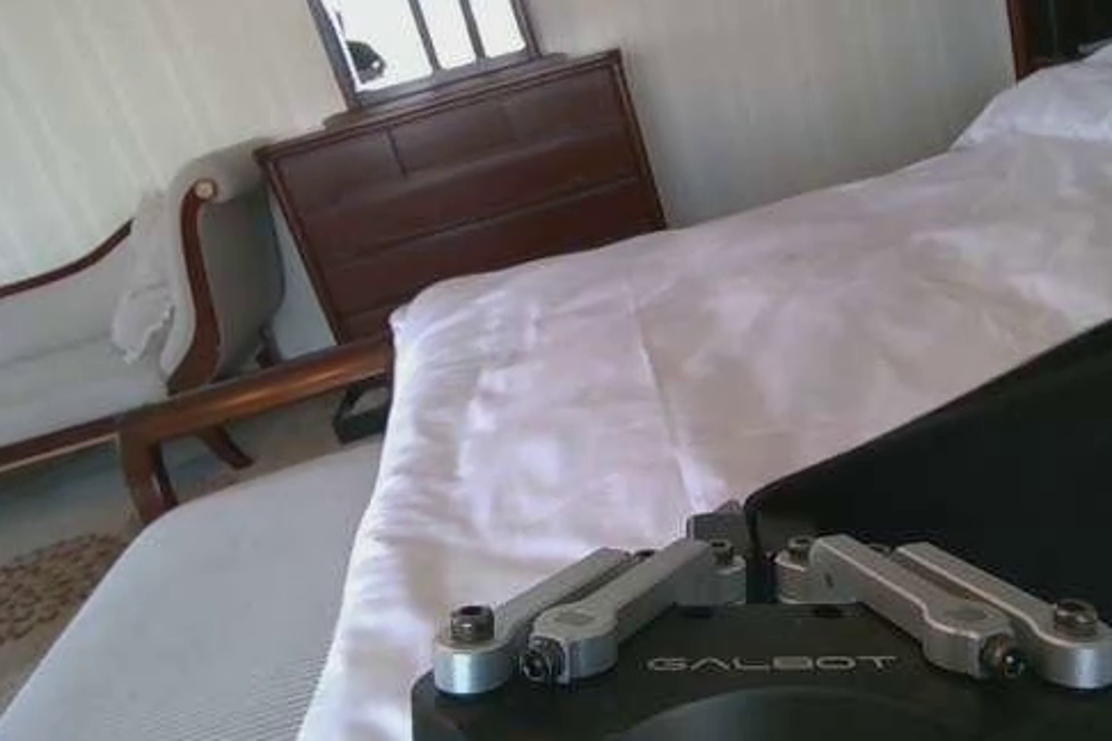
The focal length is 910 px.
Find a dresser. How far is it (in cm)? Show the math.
Pixel: (515, 165)
Opposite edges: (301, 246), (637, 120)
Size in the image = √((637 - 301)² + (246 - 120)²) = 359 px
Physical size ≈ 112.2 cm
Distance from the camera = focal length · physical size / size in the image = 910 · 112.2 / 359 = 284.4 cm
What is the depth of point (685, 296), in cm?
113.3
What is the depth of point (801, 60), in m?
3.406
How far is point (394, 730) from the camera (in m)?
0.534
